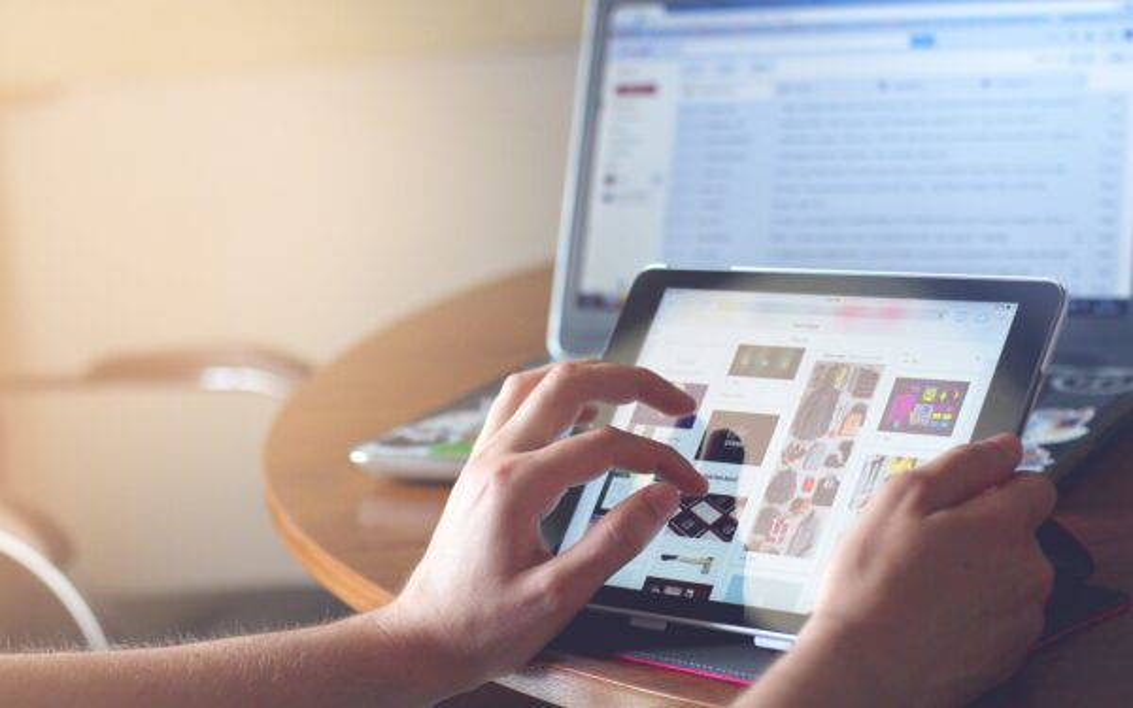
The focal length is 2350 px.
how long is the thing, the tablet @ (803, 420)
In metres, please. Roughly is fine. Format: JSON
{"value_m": 0.18}
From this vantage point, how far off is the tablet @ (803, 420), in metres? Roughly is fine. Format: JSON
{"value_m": 0.79}
